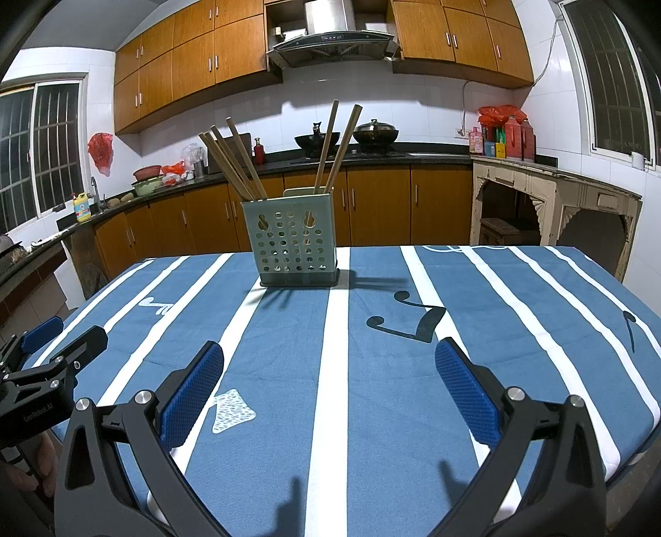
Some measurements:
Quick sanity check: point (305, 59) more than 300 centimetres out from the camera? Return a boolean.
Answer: False
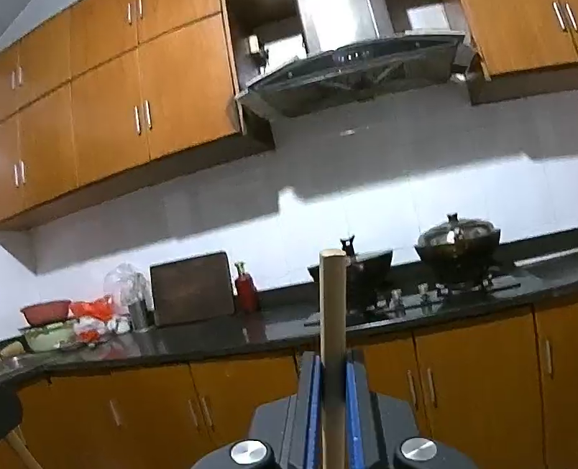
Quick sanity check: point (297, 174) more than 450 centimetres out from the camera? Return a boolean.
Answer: False
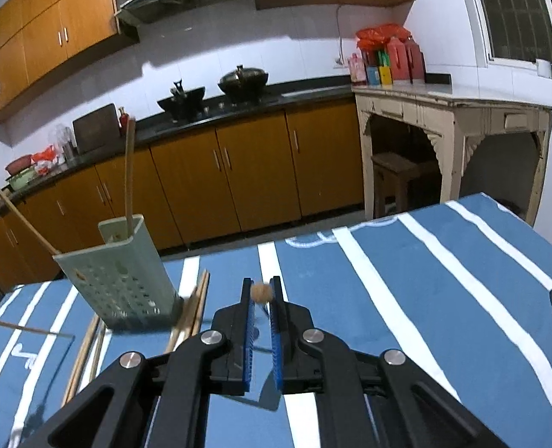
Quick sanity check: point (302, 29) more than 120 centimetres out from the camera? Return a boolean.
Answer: True
